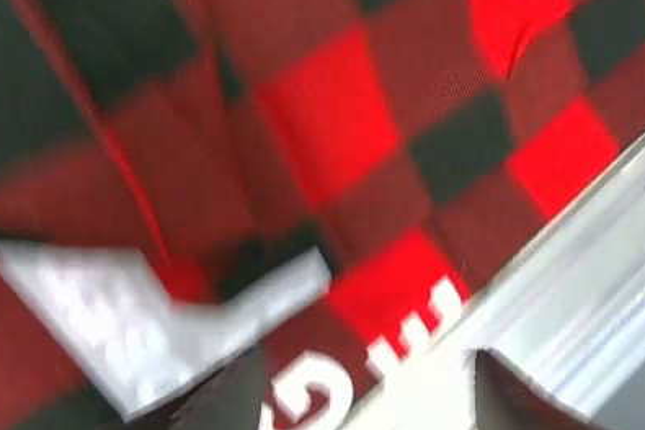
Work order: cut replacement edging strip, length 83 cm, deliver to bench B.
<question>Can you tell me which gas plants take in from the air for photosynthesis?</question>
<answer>Plants take in carbon dioxide for photosynthesis.</answer>
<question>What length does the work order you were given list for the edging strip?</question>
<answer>The work order lists a length of 83 cm.</answer>
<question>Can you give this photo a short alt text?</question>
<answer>Checked fabric beside a shiny metallic strip</answer>
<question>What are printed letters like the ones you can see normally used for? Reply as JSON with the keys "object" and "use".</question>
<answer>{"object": "printed letters", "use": "spelling out words or names for people to read"}</answer>
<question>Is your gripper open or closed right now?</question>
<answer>It looks open.</answer>
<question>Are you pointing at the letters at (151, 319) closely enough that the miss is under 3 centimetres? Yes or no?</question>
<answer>No.</answer>
